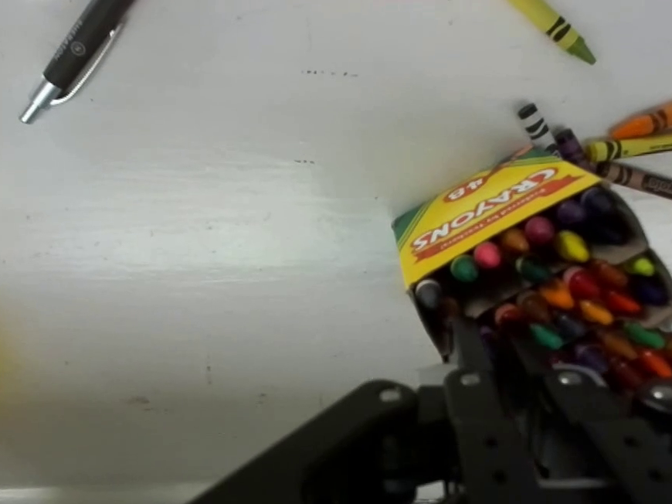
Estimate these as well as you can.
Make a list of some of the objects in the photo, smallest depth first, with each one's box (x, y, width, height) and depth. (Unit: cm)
- orange crayon: [596, 329, 43, 30]; 16.4 cm
- red crayon: [602, 290, 41, 25]; 16.5 cm
- orange crayon: [579, 300, 35, 26]; 16.5 cm
- red crayon: [563, 267, 38, 32]; 16.7 cm
- orange crayon: [538, 278, 37, 32]; 16.9 cm
- yellow crayon: [553, 230, 37, 33]; 17.1 cm
- red crayon: [524, 216, 31, 29]; 17.6 cm
- orange crayon: [499, 228, 31, 26]; 17.8 cm
- red crayon: [473, 241, 29, 28]; 17.9 cm
- black pen: [21, 0, 113, 124]; 22.6 cm

